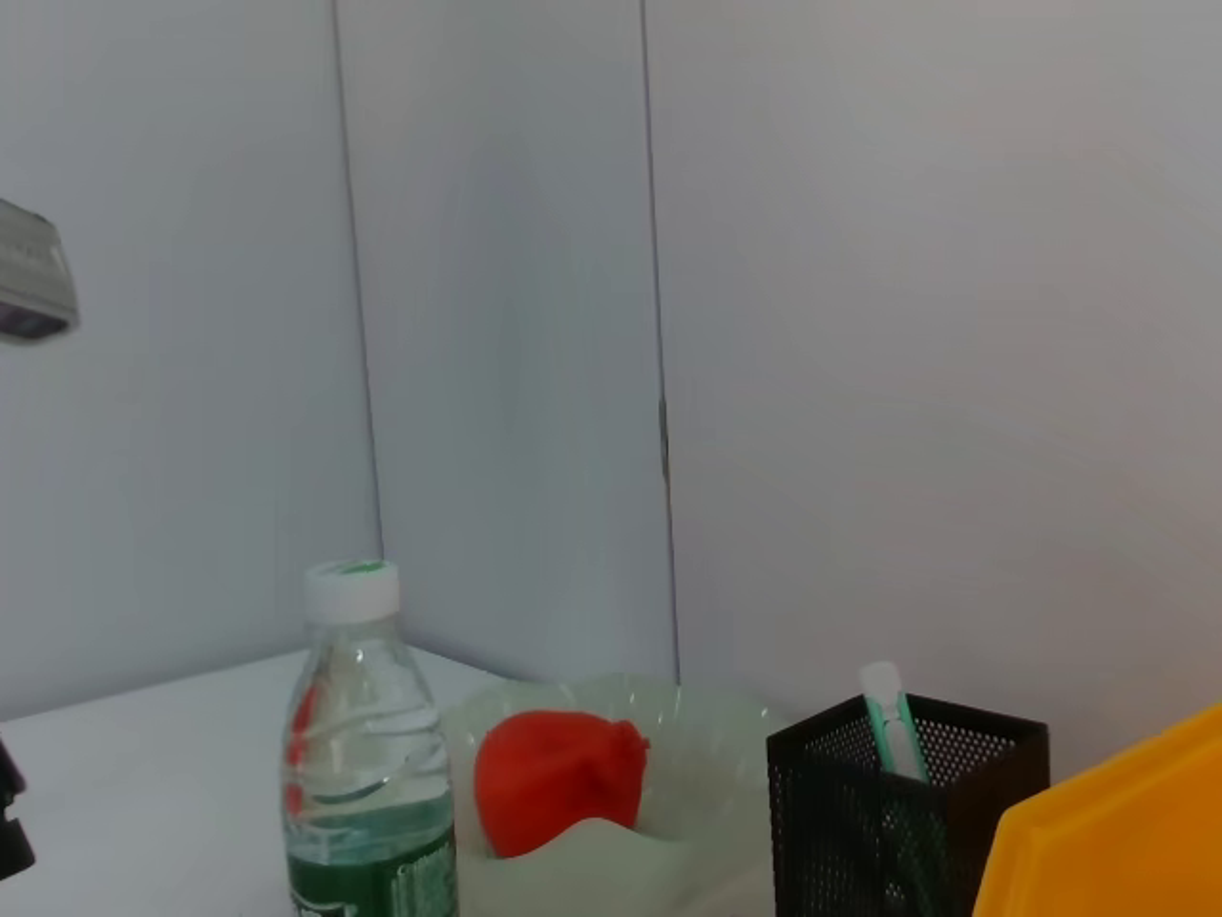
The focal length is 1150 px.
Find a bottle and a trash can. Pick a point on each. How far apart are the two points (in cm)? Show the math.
Bottle: at (365, 801), depth ≈ 40.4 cm
Trash can: at (1125, 820), depth ≈ 33.4 cm
Gap across the image ≈ 23.4 cm
Depth gap = 40.4 - 33.4 = 7.0 cm
Distance = √(gap across the image² + depth gap²) = √(23.4² + 7.0²) = 24.4 cm
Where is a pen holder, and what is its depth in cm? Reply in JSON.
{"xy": [900, 820], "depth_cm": 37.3}
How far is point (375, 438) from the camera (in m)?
0.992
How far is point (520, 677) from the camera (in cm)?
85.5
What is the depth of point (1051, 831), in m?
0.315
